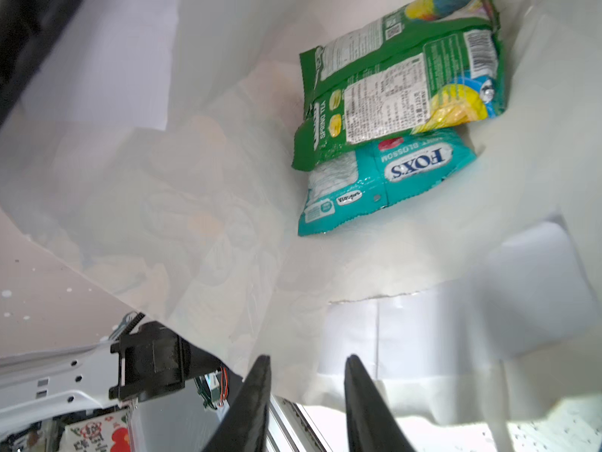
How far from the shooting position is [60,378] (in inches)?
11.49

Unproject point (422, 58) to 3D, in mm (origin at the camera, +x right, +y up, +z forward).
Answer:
(81, 105, 165)

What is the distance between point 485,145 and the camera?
15.0 centimetres

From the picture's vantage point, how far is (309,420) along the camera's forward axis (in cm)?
29.8

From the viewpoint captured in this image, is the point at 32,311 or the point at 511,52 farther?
the point at 32,311

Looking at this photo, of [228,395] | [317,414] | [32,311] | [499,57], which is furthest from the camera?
[32,311]

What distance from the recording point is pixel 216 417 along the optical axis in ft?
1.403

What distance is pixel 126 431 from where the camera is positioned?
768 millimetres

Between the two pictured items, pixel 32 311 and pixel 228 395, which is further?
pixel 32 311

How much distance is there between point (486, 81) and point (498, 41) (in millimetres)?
29

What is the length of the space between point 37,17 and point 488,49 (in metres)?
0.203

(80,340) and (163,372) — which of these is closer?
(163,372)

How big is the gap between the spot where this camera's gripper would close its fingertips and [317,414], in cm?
24.4

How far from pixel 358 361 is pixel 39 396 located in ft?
1.236

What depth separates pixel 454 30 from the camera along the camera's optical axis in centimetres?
15.6

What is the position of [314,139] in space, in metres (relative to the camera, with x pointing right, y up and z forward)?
(0.012, 0.070, 0.219)

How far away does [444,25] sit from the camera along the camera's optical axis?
0.161 meters

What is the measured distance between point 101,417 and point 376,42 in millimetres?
1107

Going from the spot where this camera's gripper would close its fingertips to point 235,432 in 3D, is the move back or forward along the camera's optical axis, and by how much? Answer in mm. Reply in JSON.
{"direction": "back", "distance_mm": 32}

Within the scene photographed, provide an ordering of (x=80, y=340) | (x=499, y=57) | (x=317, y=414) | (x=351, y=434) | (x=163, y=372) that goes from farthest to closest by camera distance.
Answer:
(x=80, y=340), (x=163, y=372), (x=317, y=414), (x=499, y=57), (x=351, y=434)

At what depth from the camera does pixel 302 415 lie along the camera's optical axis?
30.7 centimetres

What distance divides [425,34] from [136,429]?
99.0cm

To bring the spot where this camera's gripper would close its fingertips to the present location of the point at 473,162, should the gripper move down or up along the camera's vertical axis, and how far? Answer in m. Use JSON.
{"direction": "up", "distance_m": 0.086}

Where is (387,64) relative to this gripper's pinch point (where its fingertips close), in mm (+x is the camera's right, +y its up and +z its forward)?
(62, 159, 86)

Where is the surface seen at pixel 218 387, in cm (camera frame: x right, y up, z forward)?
(-13.7, -25.0, 42.7)

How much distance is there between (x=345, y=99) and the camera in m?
0.199

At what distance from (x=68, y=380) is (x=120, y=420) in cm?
69.3
